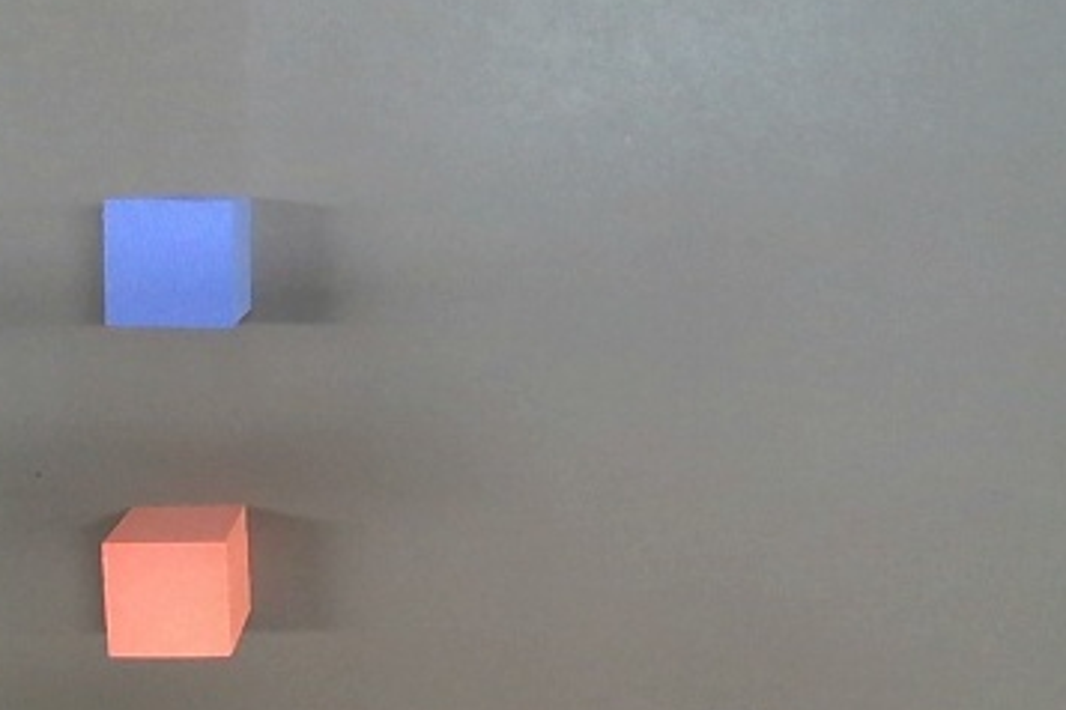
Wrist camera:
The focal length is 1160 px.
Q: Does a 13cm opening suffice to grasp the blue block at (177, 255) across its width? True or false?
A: True
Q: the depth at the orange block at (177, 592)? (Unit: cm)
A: 57.1cm
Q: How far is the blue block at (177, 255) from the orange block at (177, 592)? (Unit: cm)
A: 16.8cm
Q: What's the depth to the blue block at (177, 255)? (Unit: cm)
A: 54.2cm
